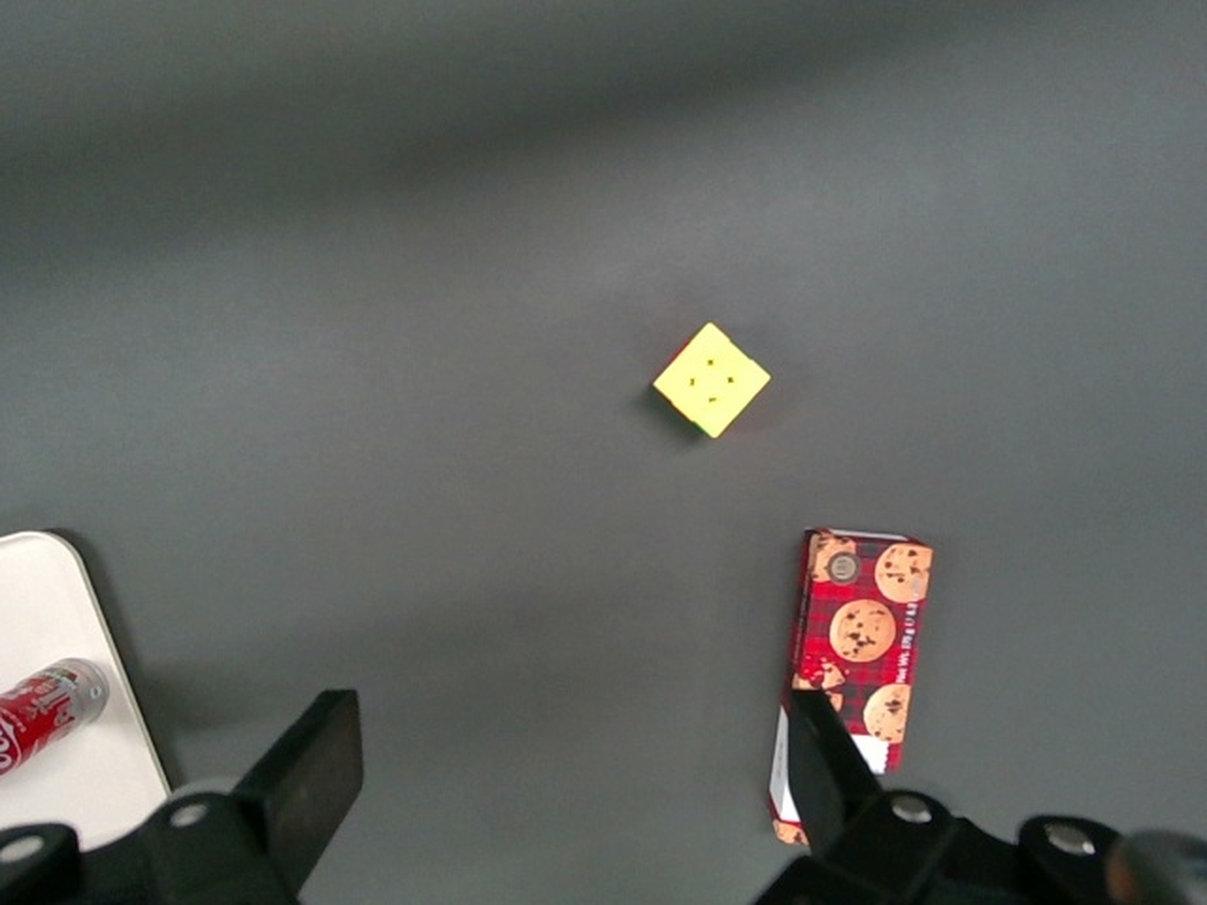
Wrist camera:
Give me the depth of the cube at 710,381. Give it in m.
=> In camera coordinates, the cube at 710,381 has a depth of 0.483m.
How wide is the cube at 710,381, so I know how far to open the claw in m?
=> The physical width of the cube at 710,381 comes out to 0.055m.
